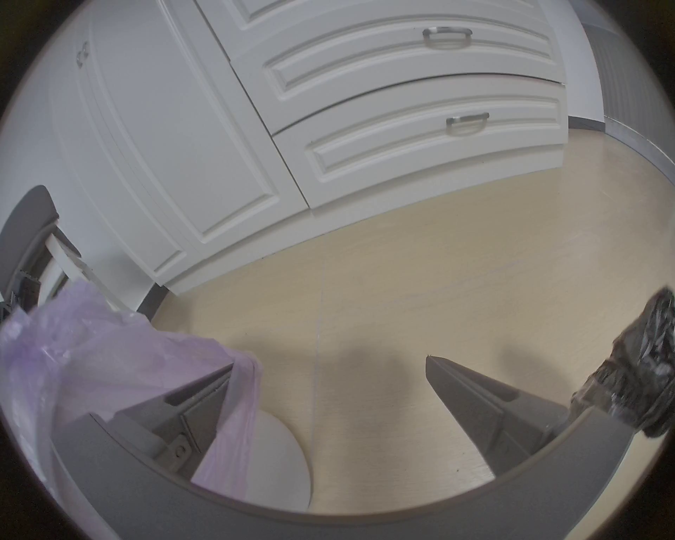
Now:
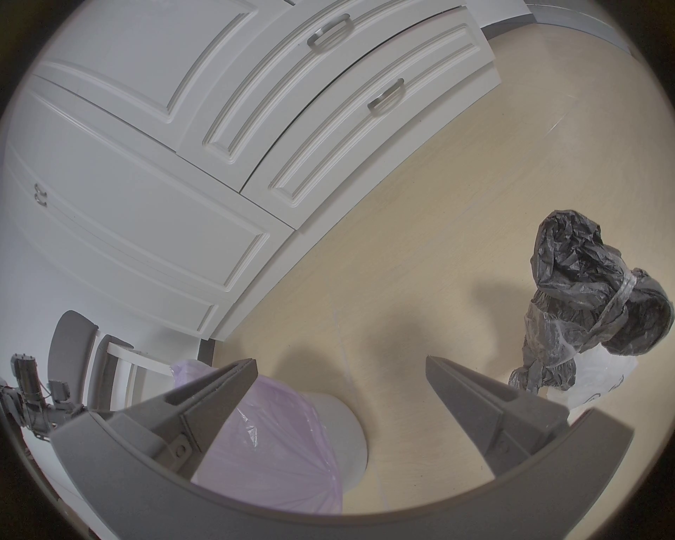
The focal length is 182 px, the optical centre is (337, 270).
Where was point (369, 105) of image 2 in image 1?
[448, 120]
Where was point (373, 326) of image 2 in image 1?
[366, 355]
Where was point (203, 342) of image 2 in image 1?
[155, 286]
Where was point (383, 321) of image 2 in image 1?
[381, 353]
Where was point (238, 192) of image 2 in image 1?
[271, 135]
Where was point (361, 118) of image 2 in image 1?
[435, 128]
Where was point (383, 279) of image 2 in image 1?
[396, 302]
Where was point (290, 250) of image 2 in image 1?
[292, 228]
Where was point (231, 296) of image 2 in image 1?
[205, 249]
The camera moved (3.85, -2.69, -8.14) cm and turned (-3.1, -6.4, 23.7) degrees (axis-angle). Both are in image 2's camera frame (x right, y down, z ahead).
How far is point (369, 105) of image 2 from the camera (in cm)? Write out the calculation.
Match in image 1: (448, 120)
Lens distortion: too large to triangulate
Depth by eye ≈ 31.1 cm
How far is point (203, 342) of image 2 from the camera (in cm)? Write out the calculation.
Match in image 1: (155, 286)
Lens distortion: too large to triangulate
Depth by eye ≈ 92.6 cm
